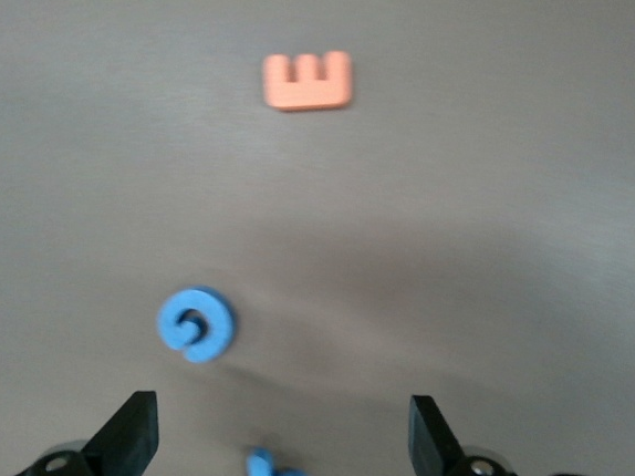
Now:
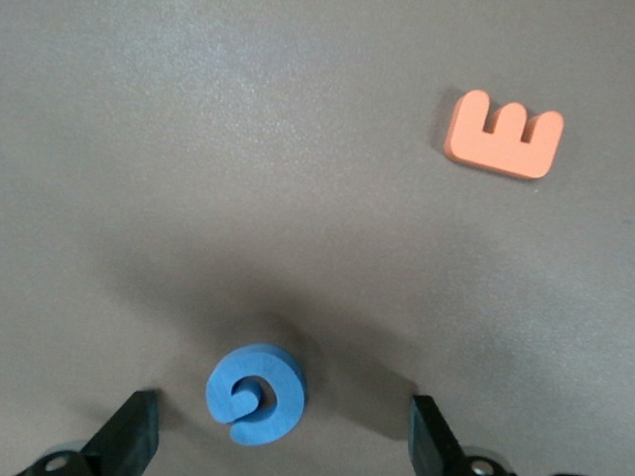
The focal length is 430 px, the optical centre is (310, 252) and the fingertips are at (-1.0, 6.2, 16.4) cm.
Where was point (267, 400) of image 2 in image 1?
[206, 326]
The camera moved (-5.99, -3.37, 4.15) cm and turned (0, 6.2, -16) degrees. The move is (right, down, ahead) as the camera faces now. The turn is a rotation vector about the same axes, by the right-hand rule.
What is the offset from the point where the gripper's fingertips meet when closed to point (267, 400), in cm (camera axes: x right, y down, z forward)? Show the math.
In image 1: (206, 326)
Lens distortion: small
With the camera's turn undone = (206, 326) rotated by (0, -6.2, 16) degrees = (139, 289)
Parallax in x = 139 - 267 = -128 px
Pixels from centre = 139 - 310 = -171 px
Depth = (focal length * move right - pixels from centre * move ahead) / parallax = (430 * (-5.99) - (-171) * 4.15) / (-128) = (-2575.7 - (-709.65)) / (-128) = -1866.05 / (-128) = 14.6 cm
Right of the camera = (x - centre x) * depth / focal length = (267 - 310) * 14.6 / 430 = -1.5 cm
Down from the camera = (y - centre y) * depth / focal length = (400 - 252) * 14.6 / 430 = 5.0 cm
Offset = (right, down, depth) - fingertips = (-1.5, 5.0, 14.6) - (-1.0, 6.2, 16.4) = (-0.5, -1.2, -1.8) cm
Would closing now pinch that exact spot? maybe
